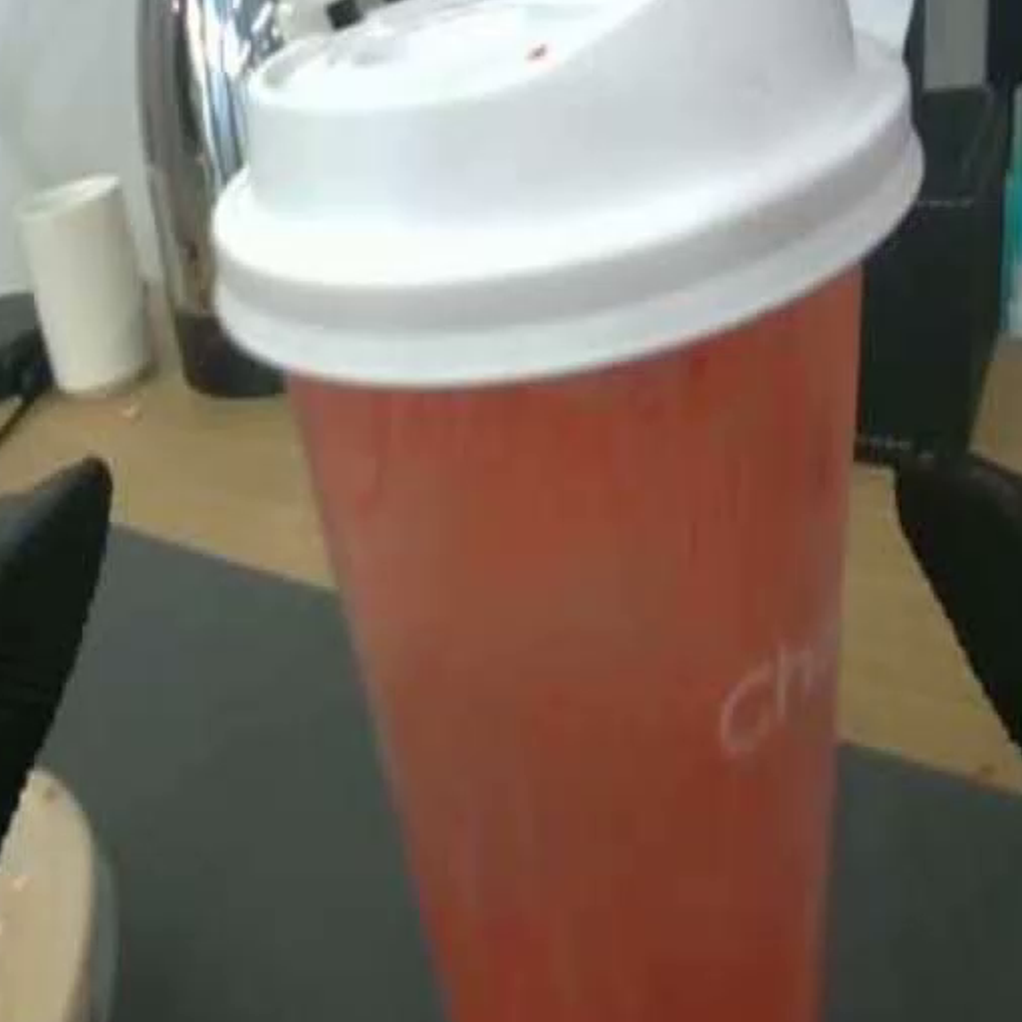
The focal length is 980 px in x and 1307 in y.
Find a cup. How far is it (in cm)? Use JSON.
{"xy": [75, 229], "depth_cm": 61.4}
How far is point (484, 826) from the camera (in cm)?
12.6
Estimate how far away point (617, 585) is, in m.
0.105
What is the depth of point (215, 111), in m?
0.562
